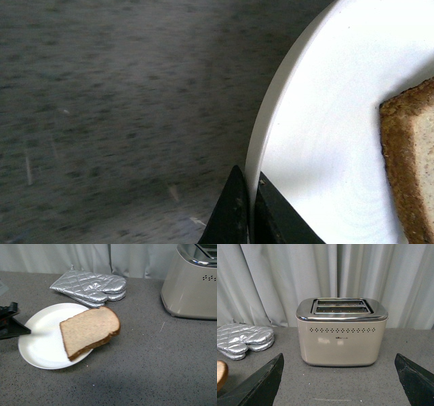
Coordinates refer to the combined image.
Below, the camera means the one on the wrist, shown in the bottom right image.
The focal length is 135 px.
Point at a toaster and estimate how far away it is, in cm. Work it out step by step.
Pixel: (341, 335)
Edge pixels: (298, 332), (383, 332)
Size in the image = 383 - 298 = 85 px
Physical size ≈ 23.3 cm
Distance from the camera = focal length * physical size / size in the image = 135 * 23.3 / 85 = 37.0 cm
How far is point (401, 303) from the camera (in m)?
0.58
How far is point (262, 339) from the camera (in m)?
0.50
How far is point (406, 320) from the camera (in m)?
0.63
